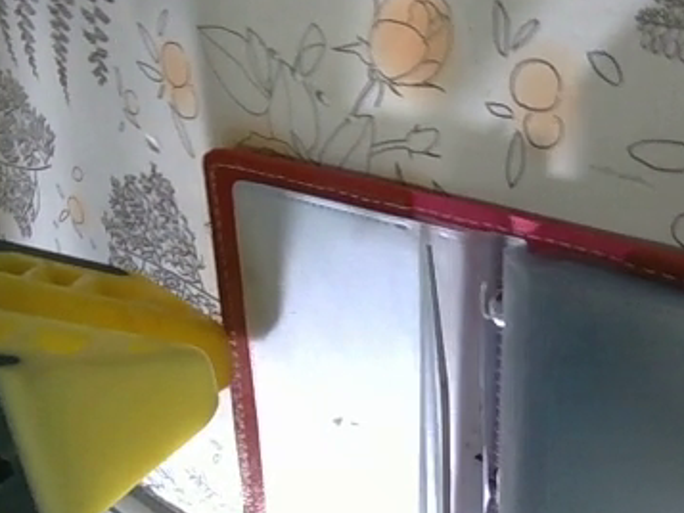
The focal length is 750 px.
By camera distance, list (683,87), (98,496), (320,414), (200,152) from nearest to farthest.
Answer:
(683,87)
(98,496)
(320,414)
(200,152)

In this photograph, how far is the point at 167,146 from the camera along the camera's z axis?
0.20m

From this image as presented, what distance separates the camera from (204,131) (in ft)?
0.59

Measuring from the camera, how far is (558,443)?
0.12 metres

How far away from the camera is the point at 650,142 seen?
0.10m

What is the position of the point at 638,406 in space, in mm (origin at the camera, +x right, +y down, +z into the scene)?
(43, 22, 103)

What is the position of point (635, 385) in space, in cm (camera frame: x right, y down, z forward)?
(4.2, 1.9, 10.3)

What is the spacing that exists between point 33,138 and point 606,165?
0.651 feet

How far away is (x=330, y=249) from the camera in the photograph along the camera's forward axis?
146mm

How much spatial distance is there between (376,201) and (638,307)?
0.176 ft

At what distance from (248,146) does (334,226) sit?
0.124 ft

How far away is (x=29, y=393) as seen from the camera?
13.0 centimetres

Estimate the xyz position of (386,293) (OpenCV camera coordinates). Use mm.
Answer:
(8, 7, 138)

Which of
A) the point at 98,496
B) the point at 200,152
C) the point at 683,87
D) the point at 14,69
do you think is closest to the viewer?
the point at 683,87

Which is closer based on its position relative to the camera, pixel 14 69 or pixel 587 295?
pixel 587 295

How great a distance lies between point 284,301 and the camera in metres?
0.16

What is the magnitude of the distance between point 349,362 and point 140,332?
0.167 feet

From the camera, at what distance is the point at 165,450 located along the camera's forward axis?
0.15 meters

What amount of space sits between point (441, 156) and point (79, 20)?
0.12 meters

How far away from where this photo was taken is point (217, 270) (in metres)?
0.18

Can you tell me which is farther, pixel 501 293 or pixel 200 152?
pixel 200 152

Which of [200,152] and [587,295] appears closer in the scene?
[587,295]

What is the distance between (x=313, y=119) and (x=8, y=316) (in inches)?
2.72
